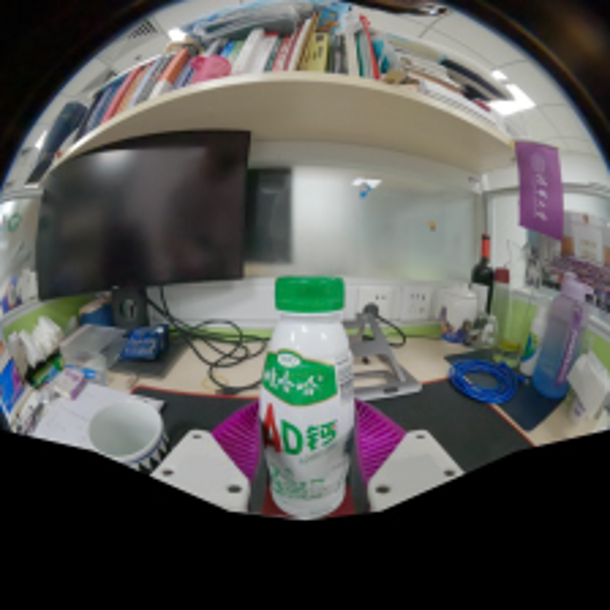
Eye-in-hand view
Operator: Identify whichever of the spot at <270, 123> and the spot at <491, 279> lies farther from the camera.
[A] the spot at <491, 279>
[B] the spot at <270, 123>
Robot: A
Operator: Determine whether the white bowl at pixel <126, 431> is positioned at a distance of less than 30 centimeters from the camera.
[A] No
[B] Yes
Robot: B
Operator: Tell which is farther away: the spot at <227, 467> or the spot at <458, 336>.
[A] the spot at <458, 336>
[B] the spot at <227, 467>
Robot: A
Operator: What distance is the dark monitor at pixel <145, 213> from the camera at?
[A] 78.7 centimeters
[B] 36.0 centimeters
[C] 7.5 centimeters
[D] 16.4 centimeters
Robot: B
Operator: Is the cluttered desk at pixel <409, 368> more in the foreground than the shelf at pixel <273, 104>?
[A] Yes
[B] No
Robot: B
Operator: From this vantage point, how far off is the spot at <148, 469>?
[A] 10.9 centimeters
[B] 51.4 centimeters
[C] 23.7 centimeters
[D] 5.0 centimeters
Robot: A
